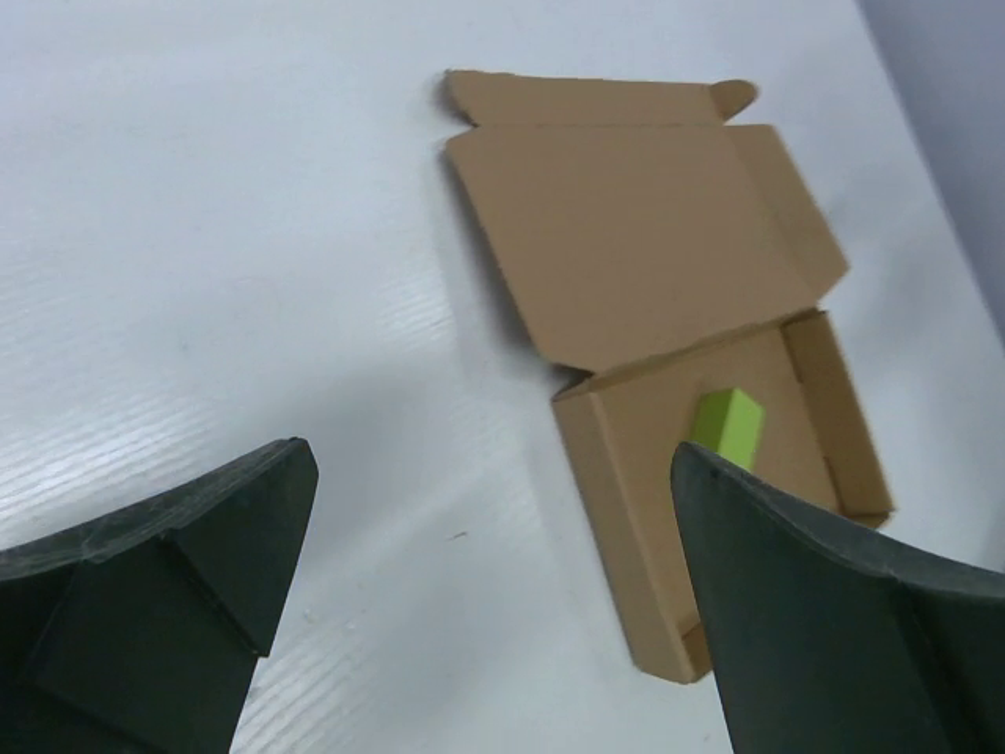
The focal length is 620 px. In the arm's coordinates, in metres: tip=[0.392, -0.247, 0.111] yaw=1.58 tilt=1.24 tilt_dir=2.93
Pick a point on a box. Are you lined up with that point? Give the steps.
Box: at (665, 247)
Where the gripper would land if it went straight down: (354, 488)
Error right in the image ≈ 0.144 m
Error up in the image ≈ 0.130 m
Image right, in the arm's axes = (cos(yaw), sin(yaw)) = (cos(1.58), sin(1.58)) = (-0.009, 1.000)
Image up, in the arm's axes = (-sin(yaw), cos(yaw)) = (-1.000, -0.009)
Move = error right × image right + error up × image up = 0.144 × (-0.009, 1.000) + 0.130 × (-1.000, -0.009) = (-0.131, 0.143) m
Goal = tip + move = (0.392, -0.247) + (-0.131, 0.143) = (0.261, -0.104) m
Distance to move = √((-0.131)² + 0.143²) = 0.194 m
Lined up (within 0.02 m)? 0.194 ≥ 0.02, so no
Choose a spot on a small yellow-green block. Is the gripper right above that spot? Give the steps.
Small yellow-green block: at (727, 424)
Where the gripper would land if it went straight down: (354, 488)
Error right in the image ≈ 0.182 m
Error up in the image ≈ 0.041 m
Image right, in the arm's axes = (cos(yaw), sin(yaw)) = (cos(1.58), sin(1.58)) = (-0.009, 1.000)
Image up, in the arm's axes = (-sin(yaw), cos(yaw)) = (-1.000, -0.009)
Move = error right × image right + error up × image up = 0.182 × (-0.009, 1.000) + 0.041 × (-1.000, -0.009) = (-0.043, 0.182) m
Goal = tip + move = (0.392, -0.247) + (-0.043, 0.182) = (0.349, -0.065) m
Distance to move = √((-0.043)² + 0.182²) = 0.187 m
Lined up (within 0.02 m)? 0.187 ≥ 0.02, so no
